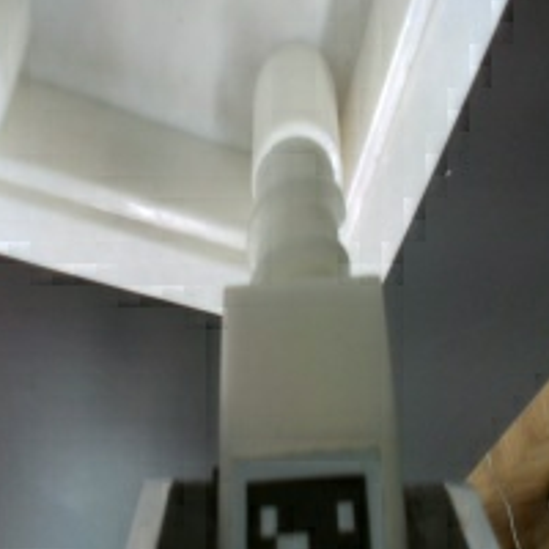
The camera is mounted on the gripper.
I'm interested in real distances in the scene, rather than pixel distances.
line length the point at column 20, row 102 to the point at column 28, row 4 - 2.6 centimetres
the point at column 20, row 102/the point at column 424, row 446 closer to camera - The point at column 20, row 102
the point at column 23, row 231 z distance from camera - 17.3 centimetres
the point at column 28, row 4/the point at column 171, row 371 closer to camera - The point at column 28, row 4
the point at column 462, row 470 depth estimate - 33.7 centimetres
the point at column 369, row 64 depth estimate - 16.0 centimetres
distance from the point at column 424, row 446 to the point at column 369, row 64 - 20.8 centimetres
